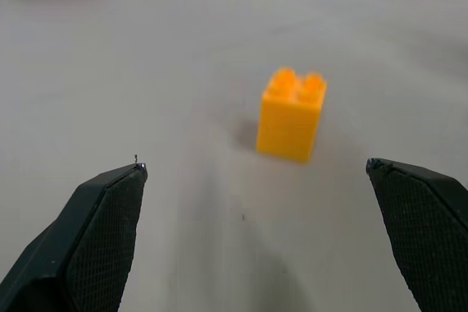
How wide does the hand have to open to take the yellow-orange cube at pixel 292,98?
31 mm or so.
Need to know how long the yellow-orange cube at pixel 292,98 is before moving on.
It measures roughly 48 mm.
